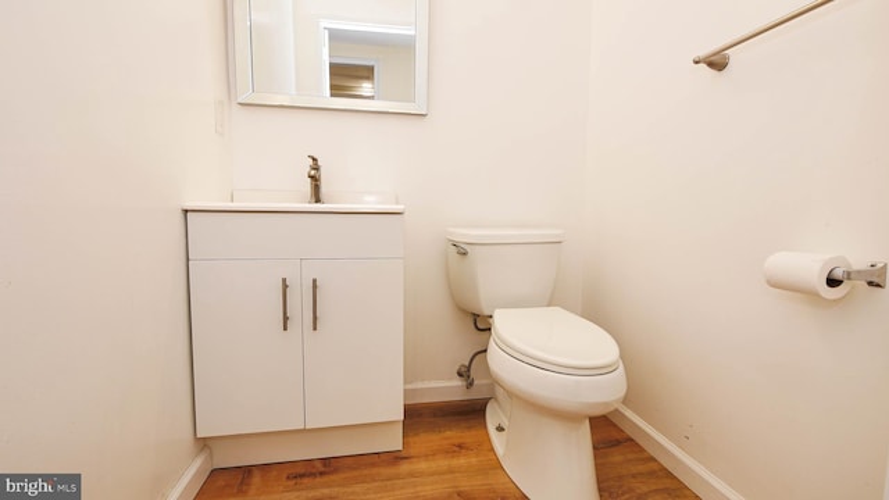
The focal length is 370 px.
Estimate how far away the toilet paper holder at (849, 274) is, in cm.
66.5
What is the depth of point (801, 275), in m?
0.700
